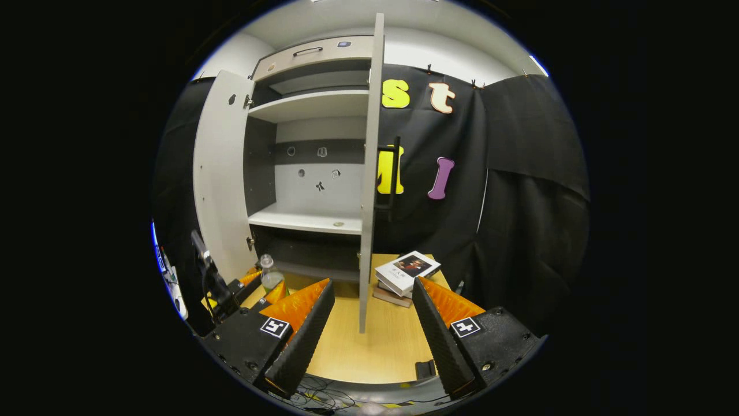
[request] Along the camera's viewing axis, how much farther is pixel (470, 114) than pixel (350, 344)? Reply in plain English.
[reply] The depth of pixel (470, 114) minus the depth of pixel (350, 344) comes out to 15.4in.
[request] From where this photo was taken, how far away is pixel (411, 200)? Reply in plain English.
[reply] Pixel (411, 200) sits 40.7in from the camera.
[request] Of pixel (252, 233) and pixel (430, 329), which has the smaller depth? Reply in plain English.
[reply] Weighing pixel (252, 233) against pixel (430, 329) for camera distance, the nearer is pixel (430, 329).
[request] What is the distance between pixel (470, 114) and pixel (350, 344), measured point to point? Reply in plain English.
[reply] Measured in 3D, the distance from pixel (470, 114) to pixel (350, 344) is 60.0in.
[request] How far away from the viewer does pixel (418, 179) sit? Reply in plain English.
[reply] Seen from the camera, pixel (418, 179) lies at a depth of 38.7in.
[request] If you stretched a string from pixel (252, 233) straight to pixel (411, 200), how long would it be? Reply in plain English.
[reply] A straight line from pixel (252, 233) to pixel (411, 200) would be 34.5in long.
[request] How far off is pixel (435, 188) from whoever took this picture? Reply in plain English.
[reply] Measured from the camera, pixel (435, 188) is 39.5in away.
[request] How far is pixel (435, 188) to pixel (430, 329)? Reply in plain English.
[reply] distance from pixel (435, 188) to pixel (430, 329) is roughly 40.7in
